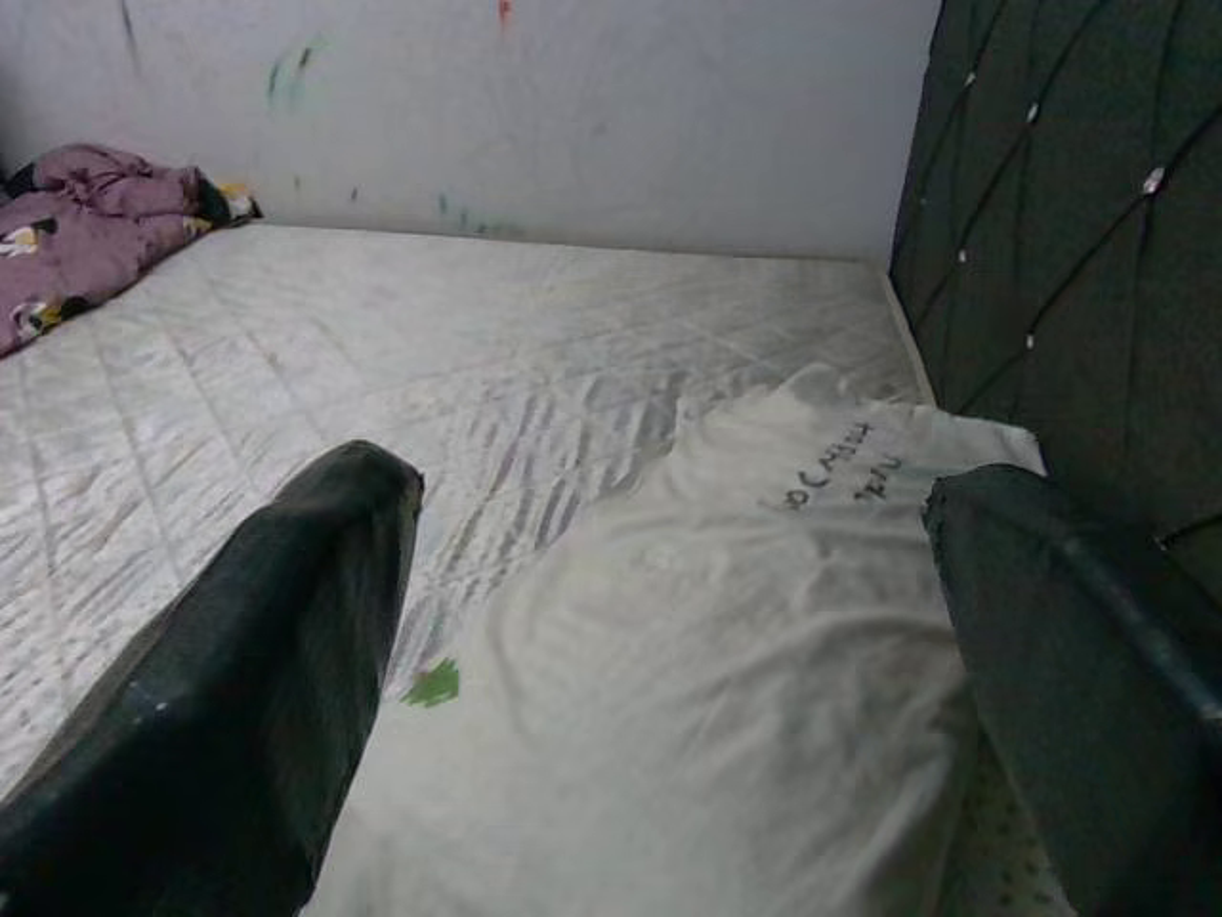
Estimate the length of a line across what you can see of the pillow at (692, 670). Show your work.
Real size ≈ 30.8 cm
Endpoints: (478, 622), (975, 735)
Size in pixels = √((975 − 478)² + (735 − 622)²) = 510 px
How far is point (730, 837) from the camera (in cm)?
36.6
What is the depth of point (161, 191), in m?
1.46
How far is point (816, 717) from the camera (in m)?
0.41
